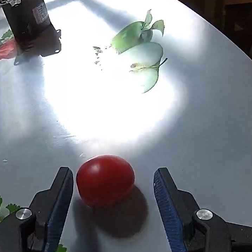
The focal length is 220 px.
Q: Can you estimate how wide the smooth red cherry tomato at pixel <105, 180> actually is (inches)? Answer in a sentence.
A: From the image, the width of the smooth red cherry tomato at pixel <105, 180> is estimated at 1.2 inches.
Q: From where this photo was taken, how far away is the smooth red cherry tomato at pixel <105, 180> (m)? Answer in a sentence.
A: In camera coordinates, the smooth red cherry tomato at pixel <105, 180> has a depth of 0.107 metres.
